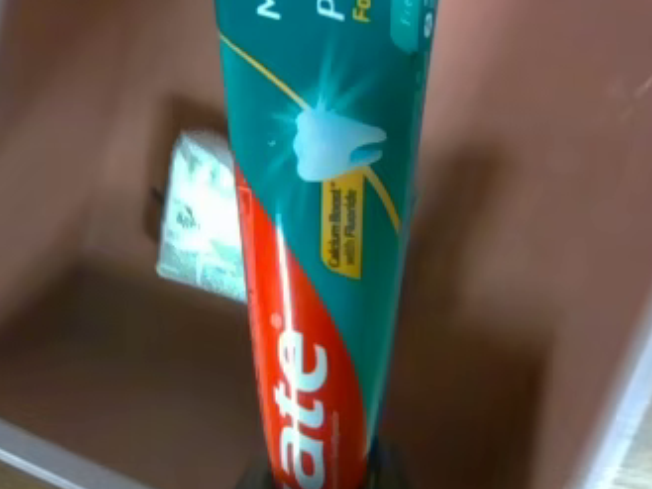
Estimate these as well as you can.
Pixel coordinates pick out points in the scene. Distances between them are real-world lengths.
Can you measure pixel x=50, y=163 to pixel x=508, y=303? Answer: Best guess: 0.181 m.
How far do you reckon pixel x=179, y=282 is from pixel x=349, y=236? Answer: My estimate is 0.215 m.
the depth at pixel x=50, y=163? Answer: Looks like 0.240 m.
closest to cam between pixel x=308, y=258 and pixel x=506, y=252? Answer: Looks like pixel x=308, y=258.
what is distance of pixel x=349, y=236 to the camera Answer: 0.064 m.
How far is pixel x=308, y=258 located from pixel x=506, y=252? Answer: I'd say 0.190 m.
